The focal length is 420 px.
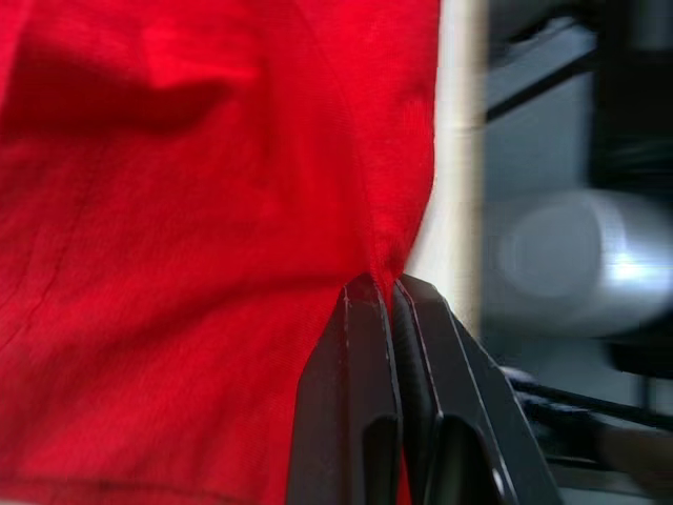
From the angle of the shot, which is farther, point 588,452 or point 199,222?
point 588,452

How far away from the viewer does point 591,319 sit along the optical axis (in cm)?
23.8

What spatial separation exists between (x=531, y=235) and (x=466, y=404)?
0.753 feet

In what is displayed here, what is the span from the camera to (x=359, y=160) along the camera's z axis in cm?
10.0

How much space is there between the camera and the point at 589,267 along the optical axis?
23.4 centimetres

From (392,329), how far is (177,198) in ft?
0.212

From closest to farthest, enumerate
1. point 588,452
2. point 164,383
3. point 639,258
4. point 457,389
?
point 457,389 → point 164,383 → point 639,258 → point 588,452

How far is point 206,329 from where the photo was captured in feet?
0.311

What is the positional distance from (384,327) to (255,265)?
0.150 feet

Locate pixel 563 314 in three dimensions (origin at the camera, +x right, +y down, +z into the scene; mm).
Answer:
(135, 37, 244)

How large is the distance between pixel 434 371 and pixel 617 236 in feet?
0.722

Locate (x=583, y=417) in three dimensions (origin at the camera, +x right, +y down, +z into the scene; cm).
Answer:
(51.2, 34.5, 84.7)

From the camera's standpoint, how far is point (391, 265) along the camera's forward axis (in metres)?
0.085

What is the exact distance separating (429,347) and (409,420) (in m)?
0.012

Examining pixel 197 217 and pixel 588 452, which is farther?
pixel 588 452

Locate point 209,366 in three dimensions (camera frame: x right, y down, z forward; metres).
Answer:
(-0.028, 0.025, 0.090)

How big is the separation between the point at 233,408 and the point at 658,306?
0.796 ft

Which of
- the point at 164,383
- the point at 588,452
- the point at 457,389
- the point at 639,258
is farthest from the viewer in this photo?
the point at 588,452

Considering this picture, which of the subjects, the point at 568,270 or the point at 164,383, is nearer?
the point at 164,383

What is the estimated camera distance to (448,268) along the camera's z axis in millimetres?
117

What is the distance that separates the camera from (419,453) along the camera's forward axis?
0.196 feet

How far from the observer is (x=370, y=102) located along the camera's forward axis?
10.4 cm

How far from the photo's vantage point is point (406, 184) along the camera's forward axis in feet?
0.320
